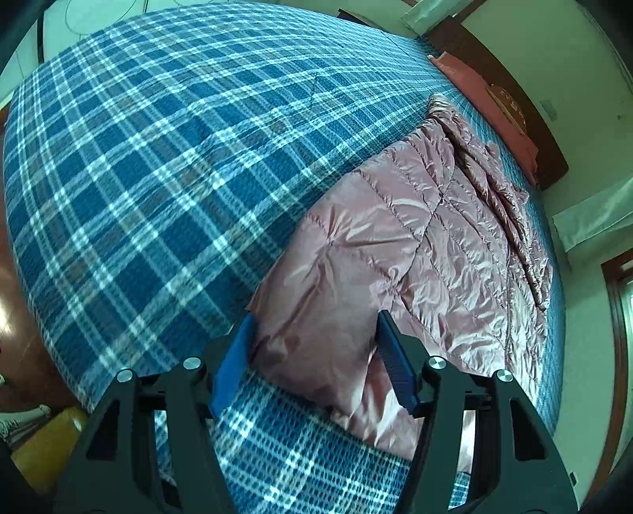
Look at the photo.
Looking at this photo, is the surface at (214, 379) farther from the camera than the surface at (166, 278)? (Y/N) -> N
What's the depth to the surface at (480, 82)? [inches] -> It's 40.1 inches away.
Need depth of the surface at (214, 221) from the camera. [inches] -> It's 5.4 inches away.
